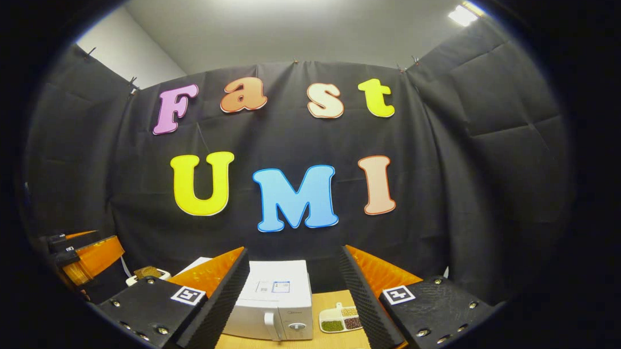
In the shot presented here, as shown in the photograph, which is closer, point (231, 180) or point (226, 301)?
point (226, 301)

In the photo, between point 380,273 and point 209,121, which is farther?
point 209,121

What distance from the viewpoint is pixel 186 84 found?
73.0cm

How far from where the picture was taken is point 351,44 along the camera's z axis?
165.5cm

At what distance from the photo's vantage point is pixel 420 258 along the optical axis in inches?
29.70

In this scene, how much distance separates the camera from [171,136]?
2.195 ft

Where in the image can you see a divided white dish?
(341, 319)

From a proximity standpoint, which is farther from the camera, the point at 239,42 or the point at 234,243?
the point at 239,42

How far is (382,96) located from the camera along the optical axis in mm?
901

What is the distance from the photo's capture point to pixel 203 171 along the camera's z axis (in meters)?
0.698

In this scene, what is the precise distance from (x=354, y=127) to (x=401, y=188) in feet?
1.373

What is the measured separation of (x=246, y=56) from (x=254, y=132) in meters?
1.784

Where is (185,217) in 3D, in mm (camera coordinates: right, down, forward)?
(-548, 220, 653)

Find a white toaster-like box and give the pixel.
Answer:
(147, 274)

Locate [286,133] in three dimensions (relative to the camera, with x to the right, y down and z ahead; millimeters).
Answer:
(-107, -207, 800)

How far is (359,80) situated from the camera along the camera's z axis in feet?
3.001

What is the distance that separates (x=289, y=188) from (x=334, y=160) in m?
0.249

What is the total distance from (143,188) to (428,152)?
1431mm

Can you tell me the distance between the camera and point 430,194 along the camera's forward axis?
778mm

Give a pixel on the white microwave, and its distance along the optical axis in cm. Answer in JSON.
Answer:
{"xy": [270, 301], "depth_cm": 32.7}
